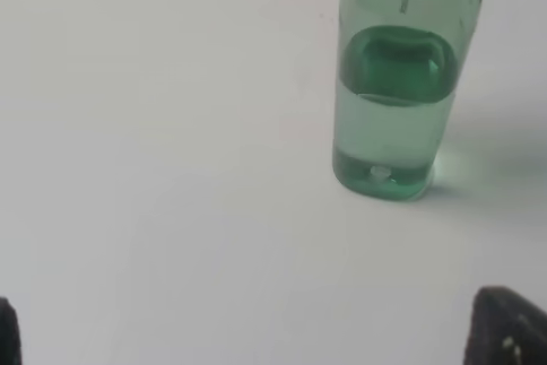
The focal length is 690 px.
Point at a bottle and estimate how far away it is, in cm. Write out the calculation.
Pixel: (404, 69)
Edge pixels: (339, 33), (469, 40)
Size in the image = √((469 − 339)² + (40 − 33)²) = 130 px
Actual size ≈ 6.3 cm
Depth = focal length × actual size ÷ size in the image = 690 × 6.3 ÷ 130 = 33.4 cm
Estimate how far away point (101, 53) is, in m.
0.542
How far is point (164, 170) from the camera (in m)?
0.466
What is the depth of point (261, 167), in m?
0.461
